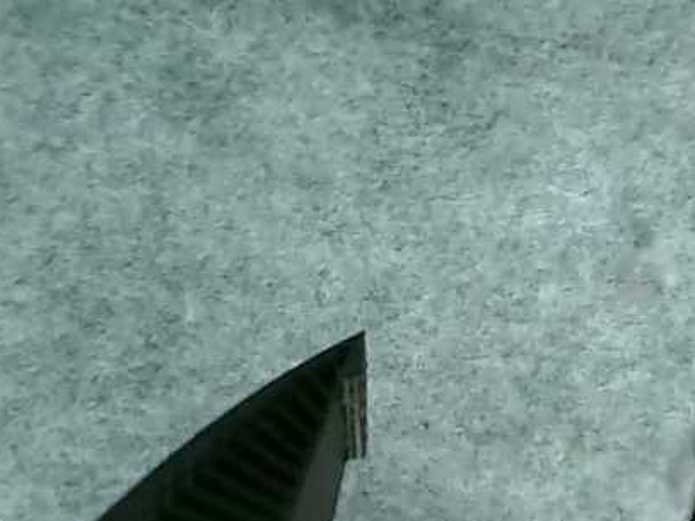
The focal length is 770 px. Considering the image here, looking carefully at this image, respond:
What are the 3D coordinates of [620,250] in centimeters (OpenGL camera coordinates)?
(5.9, 0.2, -16.4)

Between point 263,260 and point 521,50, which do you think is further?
point 263,260

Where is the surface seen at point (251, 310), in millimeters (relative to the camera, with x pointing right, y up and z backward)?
(-22, -11, -179)

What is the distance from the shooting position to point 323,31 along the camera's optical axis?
0.15 metres

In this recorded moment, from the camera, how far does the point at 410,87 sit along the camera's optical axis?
15.5 centimetres

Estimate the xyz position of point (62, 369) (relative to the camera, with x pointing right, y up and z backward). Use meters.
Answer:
(-0.068, -0.026, -0.191)

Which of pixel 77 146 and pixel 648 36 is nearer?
pixel 648 36

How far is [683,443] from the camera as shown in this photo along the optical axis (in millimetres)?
181

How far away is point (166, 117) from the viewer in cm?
16.3

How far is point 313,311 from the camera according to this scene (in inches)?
6.99

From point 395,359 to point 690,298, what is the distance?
6.8 cm

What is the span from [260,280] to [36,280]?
0.05 meters

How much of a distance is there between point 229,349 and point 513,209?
0.07m

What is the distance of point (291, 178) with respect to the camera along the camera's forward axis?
16.5 centimetres

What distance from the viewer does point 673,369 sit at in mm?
173

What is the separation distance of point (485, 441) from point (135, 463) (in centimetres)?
8.8

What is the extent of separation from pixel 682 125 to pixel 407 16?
6.0 centimetres

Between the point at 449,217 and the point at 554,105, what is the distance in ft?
0.10

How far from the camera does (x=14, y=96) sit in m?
0.17

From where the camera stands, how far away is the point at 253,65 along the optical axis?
0.16 meters

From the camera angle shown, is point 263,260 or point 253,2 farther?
point 263,260
